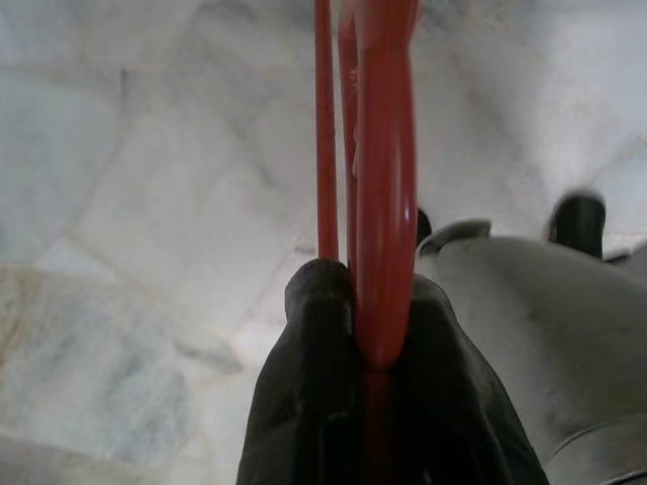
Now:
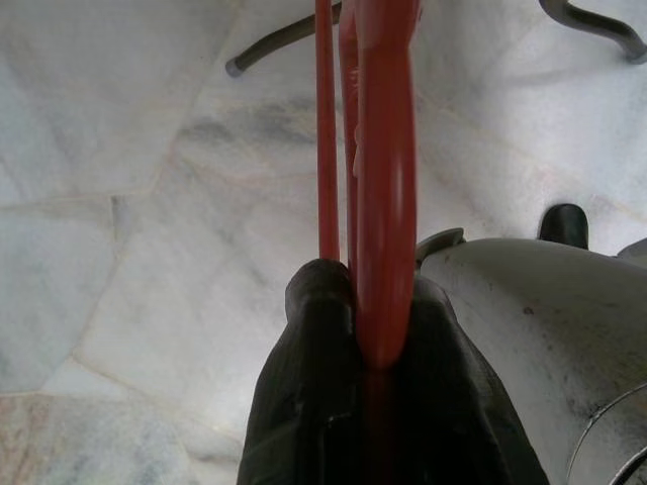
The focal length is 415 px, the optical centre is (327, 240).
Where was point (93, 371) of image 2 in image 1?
[87, 252]
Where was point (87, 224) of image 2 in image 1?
[93, 97]
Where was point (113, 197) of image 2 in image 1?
[123, 70]
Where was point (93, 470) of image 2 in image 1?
[80, 349]
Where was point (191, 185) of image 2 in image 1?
[208, 68]
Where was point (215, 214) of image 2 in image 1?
[230, 103]
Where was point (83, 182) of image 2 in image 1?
[92, 50]
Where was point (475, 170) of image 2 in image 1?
[512, 90]
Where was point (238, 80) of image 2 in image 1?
out of view
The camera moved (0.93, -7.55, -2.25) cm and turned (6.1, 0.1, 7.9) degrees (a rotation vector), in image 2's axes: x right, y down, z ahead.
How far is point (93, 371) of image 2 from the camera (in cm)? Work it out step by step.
In image 1: (87, 252)
Lens distortion: small
Without the rotation = (87, 252) rotated by (-6.1, -0.1, -7.9) degrees = (90, 330)
Parallax in y = 330 - 371 = -41 px
Pixels from centre = 330 - 240 = 90 px
Depth = (focal length * move down - pixels from centre * move ahead) / parallax = (415 * (-7.55) - 90 * (-2.25)) / (-41) = (-3133.25 - (-202.5)) / (-41) = -2930.75 / (-41) = 71.5 cm
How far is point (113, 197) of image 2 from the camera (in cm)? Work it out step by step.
In image 1: (123, 70)
Lens distortion: small
Without the rotation = (123, 70) rotated by (-6.1, -0.1, -7.9) degrees = (111, 148)
Parallax in y = 148 - 197 = -49 px
Pixels from centre = 148 - 240 = -92 px
Depth = (focal length * move down - pixels from centre * move ahead) / parallax = (415 * (-7.55) - (-92) * (-2.25)) / (-49) = (-3133.25 - 207) / (-49) = -3340.25 / (-49) = 68.2 cm
